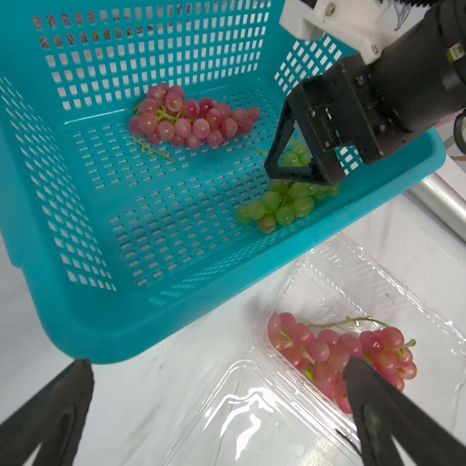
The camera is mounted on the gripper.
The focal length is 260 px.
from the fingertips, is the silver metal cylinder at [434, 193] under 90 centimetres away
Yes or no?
Yes.

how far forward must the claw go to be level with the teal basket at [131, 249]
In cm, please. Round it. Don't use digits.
Fourteen centimetres.

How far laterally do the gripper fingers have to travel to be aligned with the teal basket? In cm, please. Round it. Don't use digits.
Eight centimetres left.

